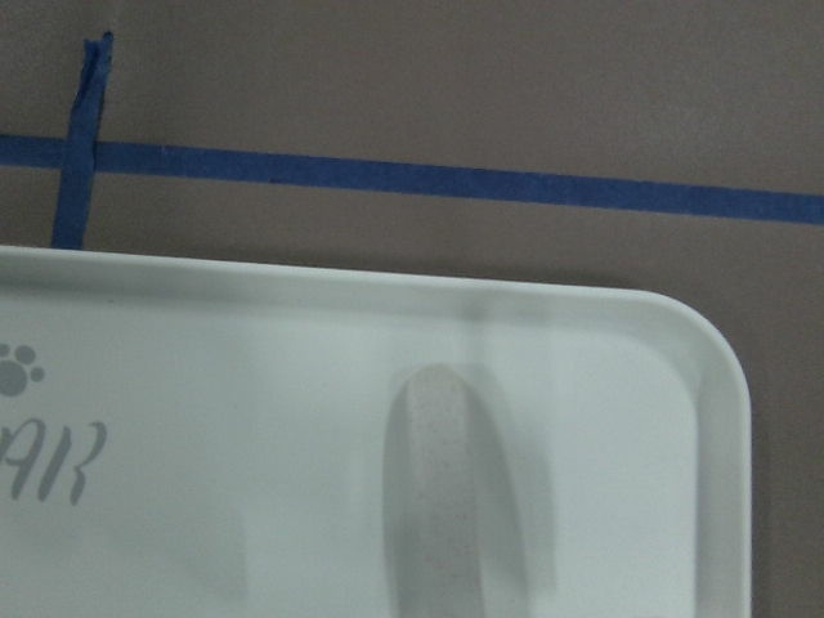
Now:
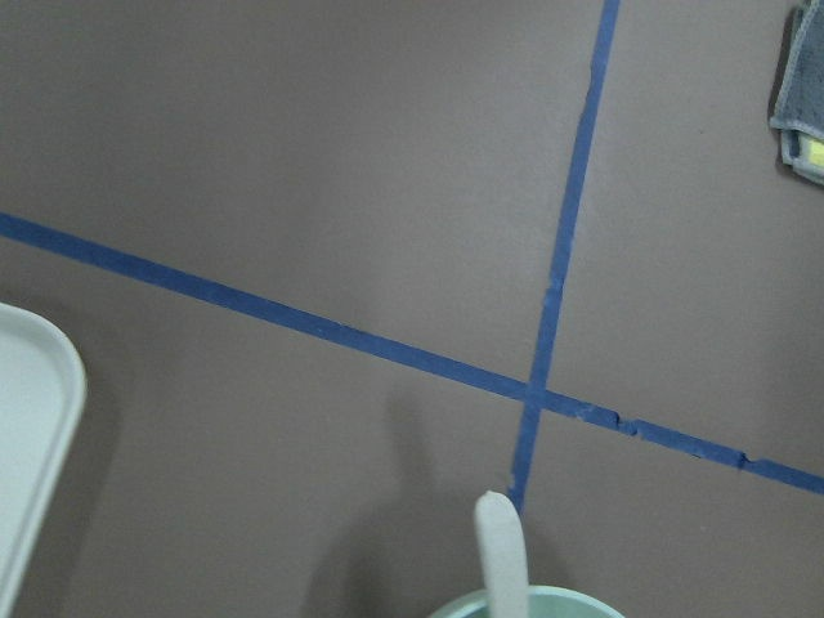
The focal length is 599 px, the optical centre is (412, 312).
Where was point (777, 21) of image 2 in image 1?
out of view
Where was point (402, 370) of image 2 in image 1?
out of view
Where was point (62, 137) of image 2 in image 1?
[554, 47]
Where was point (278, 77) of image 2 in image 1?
out of view
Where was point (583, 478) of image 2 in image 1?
out of view
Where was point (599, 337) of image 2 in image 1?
out of view
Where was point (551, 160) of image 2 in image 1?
out of view
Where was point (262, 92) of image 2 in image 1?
out of view
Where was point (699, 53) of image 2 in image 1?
out of view
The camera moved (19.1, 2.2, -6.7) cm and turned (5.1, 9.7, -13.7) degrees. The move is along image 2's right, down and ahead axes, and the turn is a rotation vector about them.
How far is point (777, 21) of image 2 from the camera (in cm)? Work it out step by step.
Match in image 1: out of view, so can't triangulate
Depth by eye ~ 39.5 cm
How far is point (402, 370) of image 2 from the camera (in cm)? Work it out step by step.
Match in image 1: out of view, so can't triangulate
Depth by eye ~ 29.3 cm
